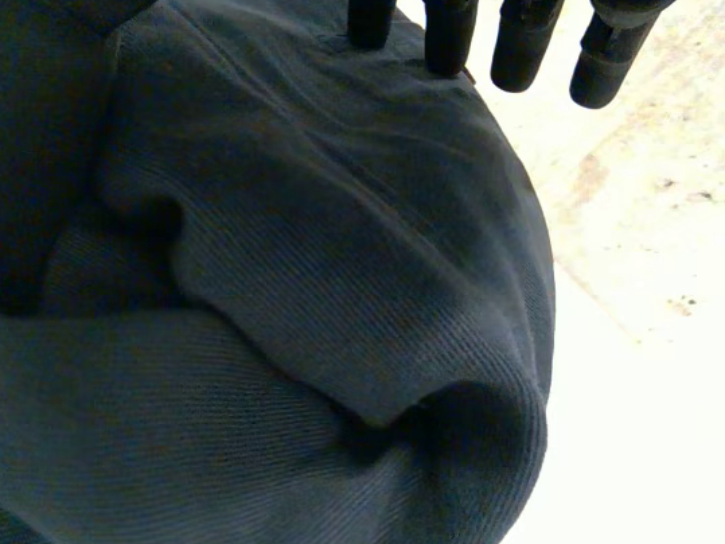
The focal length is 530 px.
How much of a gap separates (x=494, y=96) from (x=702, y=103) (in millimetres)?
238

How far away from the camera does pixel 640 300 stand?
620 mm

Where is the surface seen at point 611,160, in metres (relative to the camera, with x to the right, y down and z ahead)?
(0.296, -0.132, 0.636)

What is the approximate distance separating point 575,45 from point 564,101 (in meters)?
0.07

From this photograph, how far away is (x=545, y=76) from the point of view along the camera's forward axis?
2.212 ft

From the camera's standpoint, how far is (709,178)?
0.58 m

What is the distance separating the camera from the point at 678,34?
599 mm

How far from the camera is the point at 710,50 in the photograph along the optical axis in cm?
58.4

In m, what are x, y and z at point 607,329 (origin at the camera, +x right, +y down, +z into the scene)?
(0.261, 0.061, 0.572)

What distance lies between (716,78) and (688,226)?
162mm

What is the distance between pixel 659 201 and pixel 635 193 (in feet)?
0.09

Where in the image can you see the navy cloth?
(327, 288)

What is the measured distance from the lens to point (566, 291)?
1.867 feet

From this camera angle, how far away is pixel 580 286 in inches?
25.76

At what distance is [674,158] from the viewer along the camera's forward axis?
60.2 cm
